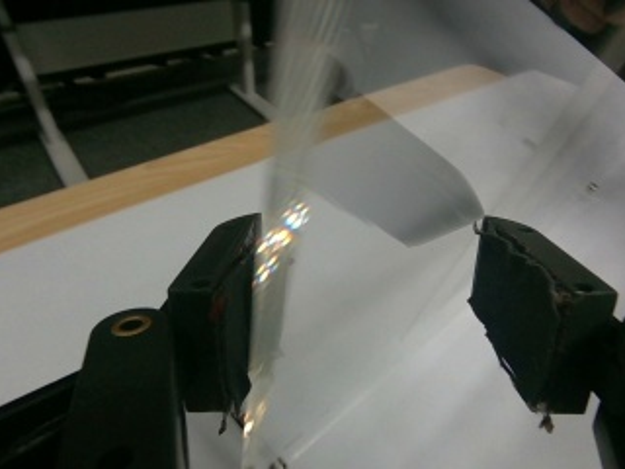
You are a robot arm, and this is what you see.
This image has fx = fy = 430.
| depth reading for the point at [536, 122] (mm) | 437 |
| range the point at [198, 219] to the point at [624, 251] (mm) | 300 |
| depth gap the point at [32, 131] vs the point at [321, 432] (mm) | 1439 |
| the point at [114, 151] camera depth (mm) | 1572 |
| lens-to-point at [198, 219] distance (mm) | 300 |
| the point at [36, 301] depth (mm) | 242 |
